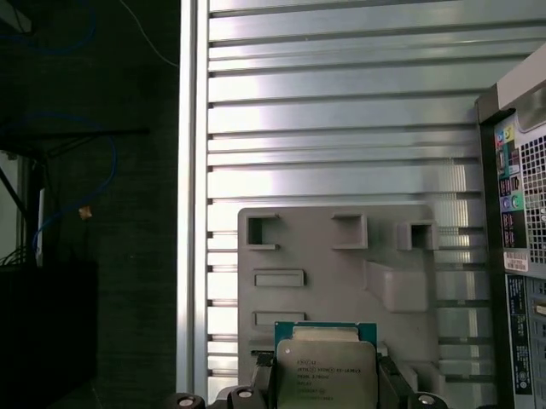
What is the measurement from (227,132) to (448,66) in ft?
0.912

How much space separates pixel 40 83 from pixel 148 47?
50.4cm

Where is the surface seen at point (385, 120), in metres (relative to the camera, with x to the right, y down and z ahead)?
(0.133, -0.105, 0.398)

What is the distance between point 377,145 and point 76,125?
4.661 ft

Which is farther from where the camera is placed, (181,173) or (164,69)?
(164,69)

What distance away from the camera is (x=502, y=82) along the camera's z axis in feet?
1.043

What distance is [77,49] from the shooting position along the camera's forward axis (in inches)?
56.77

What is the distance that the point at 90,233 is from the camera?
1.373 metres

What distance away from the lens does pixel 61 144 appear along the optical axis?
1.404 meters

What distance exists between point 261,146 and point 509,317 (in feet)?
1.052

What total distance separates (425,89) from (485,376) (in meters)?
0.332

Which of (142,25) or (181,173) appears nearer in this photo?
(181,173)

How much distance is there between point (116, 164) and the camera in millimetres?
1386

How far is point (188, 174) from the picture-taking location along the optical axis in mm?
425

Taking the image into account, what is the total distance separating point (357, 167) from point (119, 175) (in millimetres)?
1230

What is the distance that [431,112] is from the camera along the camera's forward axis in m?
0.393

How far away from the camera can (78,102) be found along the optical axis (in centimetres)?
142.1

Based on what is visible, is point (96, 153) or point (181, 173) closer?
point (181, 173)

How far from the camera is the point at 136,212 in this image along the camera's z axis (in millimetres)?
1366

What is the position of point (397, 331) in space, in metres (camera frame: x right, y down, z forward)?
(0.141, 0.137, 0.378)

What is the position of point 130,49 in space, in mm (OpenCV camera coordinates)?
(-600, -678, 1419)
